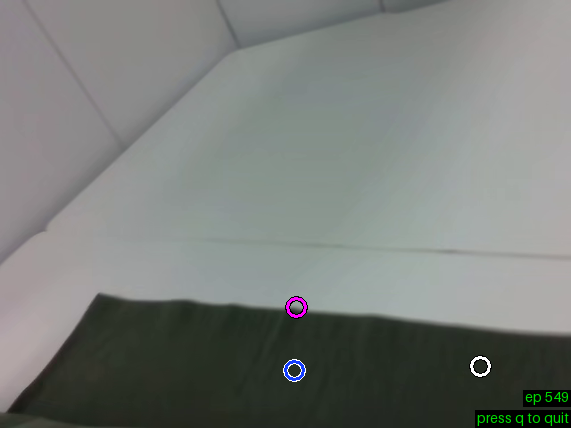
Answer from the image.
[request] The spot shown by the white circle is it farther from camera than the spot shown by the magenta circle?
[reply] No
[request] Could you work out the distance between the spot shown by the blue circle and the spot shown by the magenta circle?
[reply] Around 72 mm.
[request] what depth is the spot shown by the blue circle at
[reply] Depth: 436 mm.
